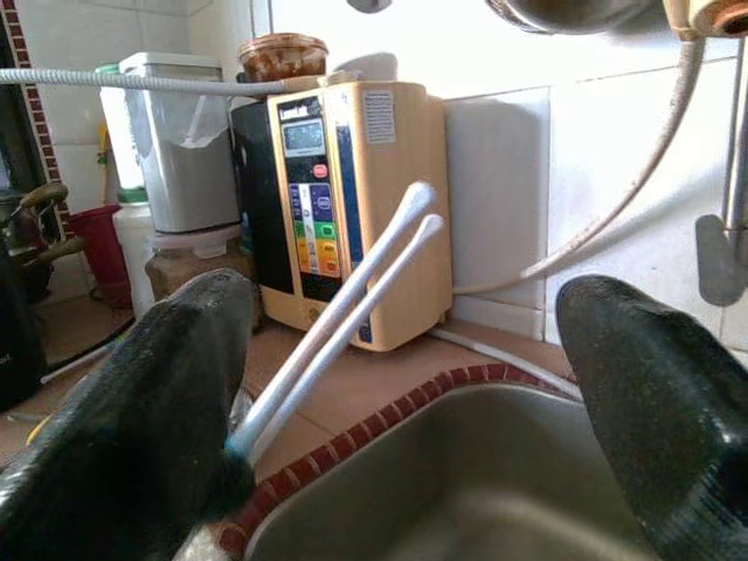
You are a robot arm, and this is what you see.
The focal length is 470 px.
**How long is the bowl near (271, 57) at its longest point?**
4.3 inches

